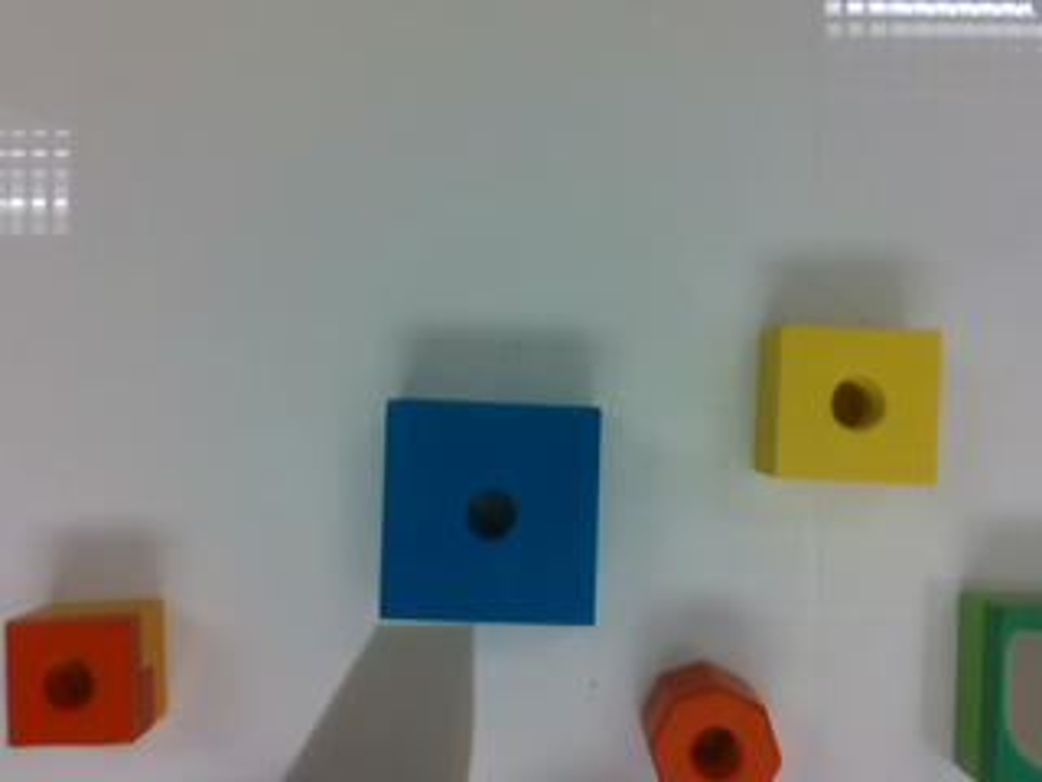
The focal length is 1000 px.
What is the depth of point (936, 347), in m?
0.320
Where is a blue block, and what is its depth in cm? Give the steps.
Pixel: (467, 464)
Opposite edges: (487, 619), (494, 404)
Size in the image = √((494 - 487)² + (619 - 404)²) = 215 px
Real size ≈ 6.8 cm
Depth = focal length · real size / size in the image = 1000 · 6.8 / 215 = 31.6 cm
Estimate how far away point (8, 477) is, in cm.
34.6
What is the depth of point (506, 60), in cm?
34.7
